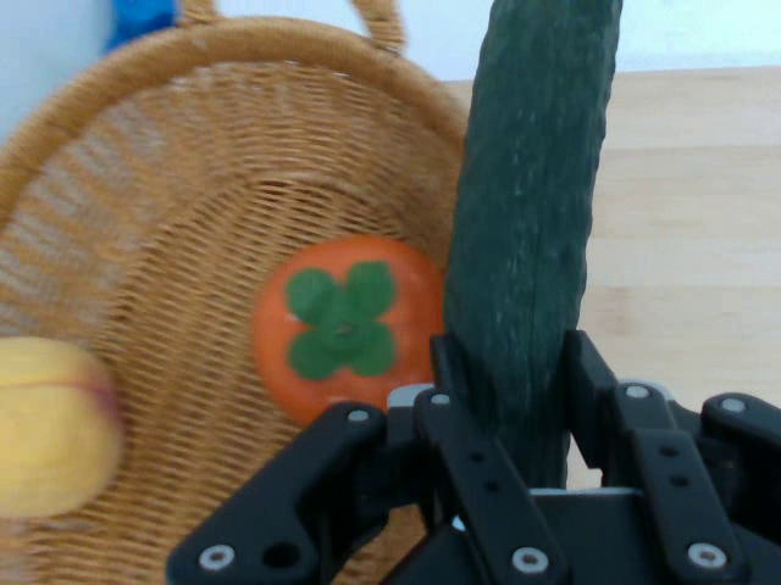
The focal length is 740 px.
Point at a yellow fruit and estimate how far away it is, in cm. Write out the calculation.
Location: (49, 427)
Opposite edges: (61, 341), (61, 513)
Apparent size = 513 - 341 = 172 px
True size: about 7.2 cm
Depth = focal length * true size / apparent size = 740 * 7.2 / 172 = 31.0 cm
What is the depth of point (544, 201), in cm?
18.1
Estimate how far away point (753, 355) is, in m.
0.319
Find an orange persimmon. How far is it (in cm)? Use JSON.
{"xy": [347, 323], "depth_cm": 28.1}
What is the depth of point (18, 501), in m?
0.297
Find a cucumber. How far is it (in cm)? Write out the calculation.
Location: (531, 233)
Opposite edges: (455, 227), (585, 243)
Apparent size = sqrt((585 - 455)^2 + (243 - 227)^2) = 131 px
True size: about 3.3 cm
Depth = focal length * true size / apparent size = 740 * 3.3 / 131 = 18.6 cm
